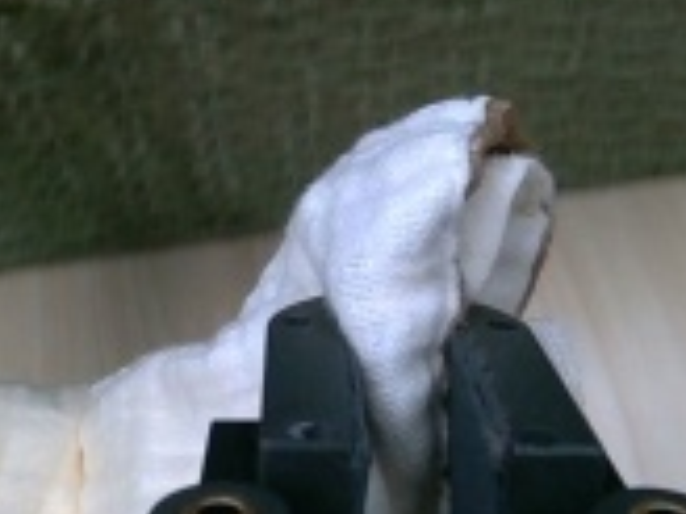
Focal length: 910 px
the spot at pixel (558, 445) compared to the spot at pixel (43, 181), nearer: The spot at pixel (558, 445).
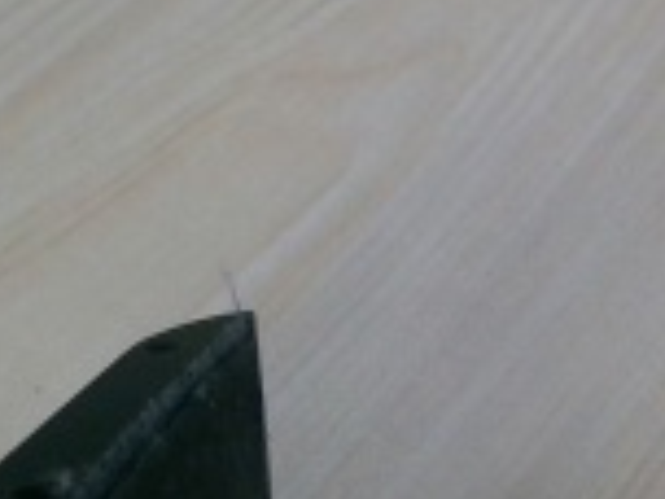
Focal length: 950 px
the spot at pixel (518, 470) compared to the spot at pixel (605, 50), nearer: The spot at pixel (518, 470).
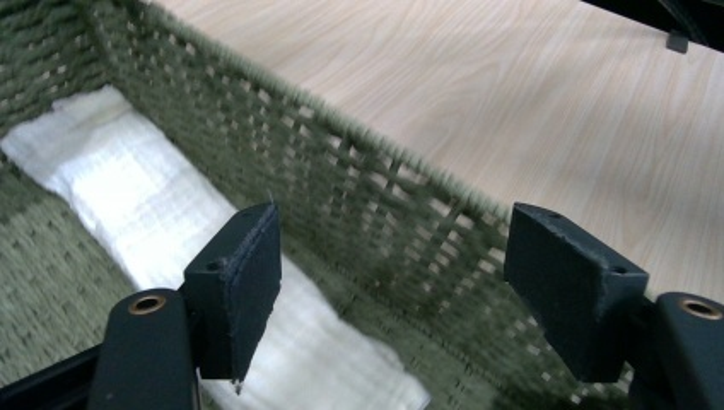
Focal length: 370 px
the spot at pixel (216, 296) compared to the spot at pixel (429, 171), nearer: The spot at pixel (216, 296).
